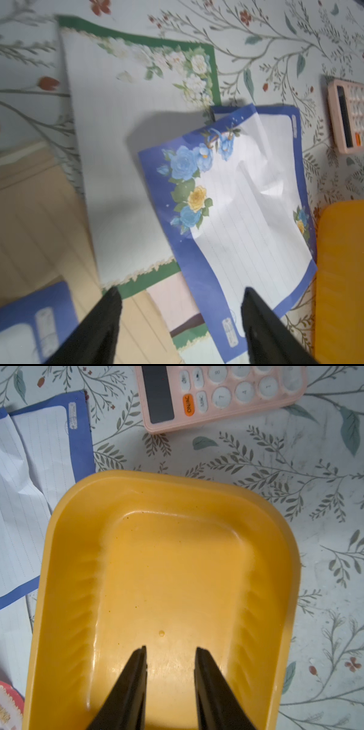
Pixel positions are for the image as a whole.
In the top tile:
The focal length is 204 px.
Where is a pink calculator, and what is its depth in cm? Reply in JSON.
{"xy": [354, 117], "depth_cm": 26.5}
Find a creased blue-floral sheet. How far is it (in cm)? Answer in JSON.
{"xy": [235, 205], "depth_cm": 18.4}
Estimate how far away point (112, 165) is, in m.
0.139
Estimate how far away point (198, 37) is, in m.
0.179
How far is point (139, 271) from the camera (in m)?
0.138
